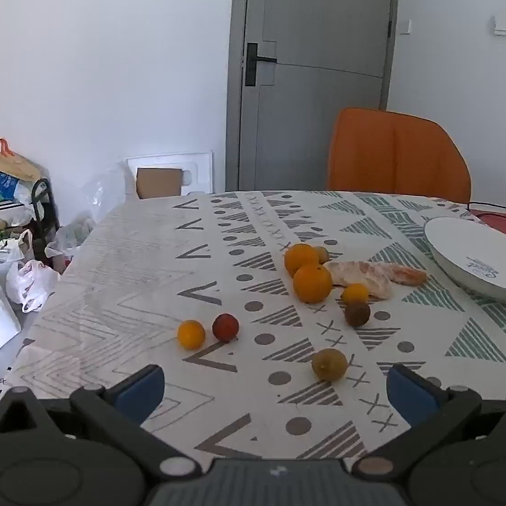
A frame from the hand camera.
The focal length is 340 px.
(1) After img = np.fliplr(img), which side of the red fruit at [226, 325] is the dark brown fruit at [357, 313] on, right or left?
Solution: left
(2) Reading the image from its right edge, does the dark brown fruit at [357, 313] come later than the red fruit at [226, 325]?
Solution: no
